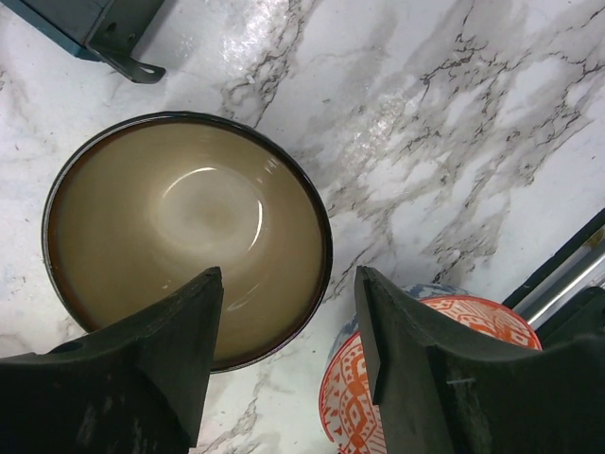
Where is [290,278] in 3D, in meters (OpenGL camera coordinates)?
(-0.007, -0.022, -0.165)

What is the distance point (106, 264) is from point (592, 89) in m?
0.262

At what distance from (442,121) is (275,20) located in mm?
100

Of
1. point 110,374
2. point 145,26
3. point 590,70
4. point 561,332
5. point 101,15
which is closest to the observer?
point 110,374

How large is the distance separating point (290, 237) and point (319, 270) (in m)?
0.026

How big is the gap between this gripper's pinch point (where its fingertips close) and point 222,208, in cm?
6.4

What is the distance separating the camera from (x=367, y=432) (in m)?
0.210

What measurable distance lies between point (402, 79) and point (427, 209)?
73 millimetres

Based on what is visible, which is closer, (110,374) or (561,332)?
(110,374)

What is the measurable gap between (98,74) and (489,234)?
229mm

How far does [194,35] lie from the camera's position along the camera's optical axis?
17.3 centimetres

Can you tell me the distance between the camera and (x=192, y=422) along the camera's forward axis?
0.333 ft

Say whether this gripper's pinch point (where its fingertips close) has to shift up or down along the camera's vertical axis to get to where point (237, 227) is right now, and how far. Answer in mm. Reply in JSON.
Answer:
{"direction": "up", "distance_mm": 21}

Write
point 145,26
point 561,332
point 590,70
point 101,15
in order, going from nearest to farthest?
1. point 101,15
2. point 145,26
3. point 590,70
4. point 561,332

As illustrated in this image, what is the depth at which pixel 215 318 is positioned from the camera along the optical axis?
0.127m

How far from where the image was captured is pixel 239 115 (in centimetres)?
18.7

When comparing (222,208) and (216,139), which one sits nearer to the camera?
(216,139)

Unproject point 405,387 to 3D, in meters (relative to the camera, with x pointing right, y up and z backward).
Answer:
(0.020, -0.032, -0.076)

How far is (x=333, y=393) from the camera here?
0.648ft

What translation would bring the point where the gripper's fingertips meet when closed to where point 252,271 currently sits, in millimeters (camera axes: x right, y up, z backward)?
(-21, -2, -40)

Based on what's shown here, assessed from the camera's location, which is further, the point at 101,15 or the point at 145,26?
the point at 145,26

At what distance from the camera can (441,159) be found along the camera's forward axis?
20.5cm

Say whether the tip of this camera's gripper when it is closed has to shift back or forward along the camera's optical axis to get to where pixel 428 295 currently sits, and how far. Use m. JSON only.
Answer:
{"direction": "forward", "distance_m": 0.024}

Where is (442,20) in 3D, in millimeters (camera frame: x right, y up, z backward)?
(68, 103, -181)

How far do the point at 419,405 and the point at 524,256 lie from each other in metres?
0.202

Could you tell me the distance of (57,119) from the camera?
180mm

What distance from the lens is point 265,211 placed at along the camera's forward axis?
189 millimetres
